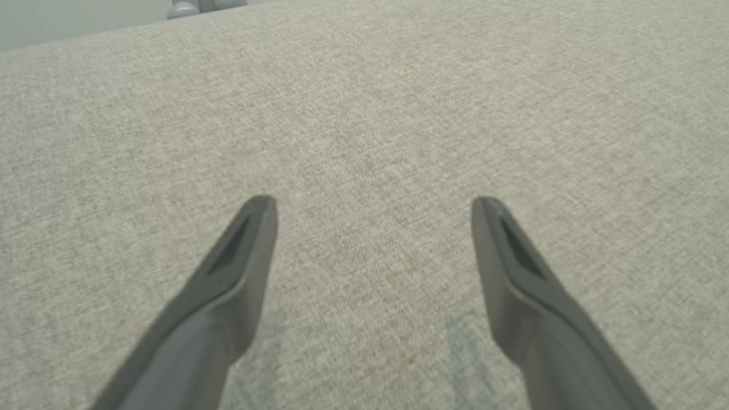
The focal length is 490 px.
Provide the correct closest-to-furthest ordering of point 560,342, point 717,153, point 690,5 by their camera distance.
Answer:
point 560,342
point 717,153
point 690,5

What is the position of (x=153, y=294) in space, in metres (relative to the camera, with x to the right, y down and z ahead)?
(-0.052, 0.022, 0.121)

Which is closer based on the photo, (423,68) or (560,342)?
(560,342)

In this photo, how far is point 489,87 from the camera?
0.659ft

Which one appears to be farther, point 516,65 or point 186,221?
point 516,65

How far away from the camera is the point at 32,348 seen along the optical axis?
10.9 cm

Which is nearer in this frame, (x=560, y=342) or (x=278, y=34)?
(x=560, y=342)

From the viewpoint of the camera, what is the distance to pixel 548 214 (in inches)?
5.95

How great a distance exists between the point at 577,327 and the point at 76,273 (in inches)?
4.57

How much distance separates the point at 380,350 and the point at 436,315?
0.017 metres

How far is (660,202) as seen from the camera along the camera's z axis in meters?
0.159

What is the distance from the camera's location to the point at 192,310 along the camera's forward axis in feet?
0.258

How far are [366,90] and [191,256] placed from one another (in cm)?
9.8

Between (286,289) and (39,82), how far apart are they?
142 mm

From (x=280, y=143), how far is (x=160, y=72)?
7.0 centimetres

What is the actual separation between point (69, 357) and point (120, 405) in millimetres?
56

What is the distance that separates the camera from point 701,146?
185mm

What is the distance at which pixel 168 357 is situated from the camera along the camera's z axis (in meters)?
0.072

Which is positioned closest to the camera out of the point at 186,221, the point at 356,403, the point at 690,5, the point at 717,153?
the point at 356,403

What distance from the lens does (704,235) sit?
15.1 cm

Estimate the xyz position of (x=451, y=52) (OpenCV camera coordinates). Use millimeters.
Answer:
(40, -69, 221)

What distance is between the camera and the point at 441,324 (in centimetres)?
12.1

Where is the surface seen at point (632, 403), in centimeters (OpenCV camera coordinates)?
(3.6, 2.7, 6.6)
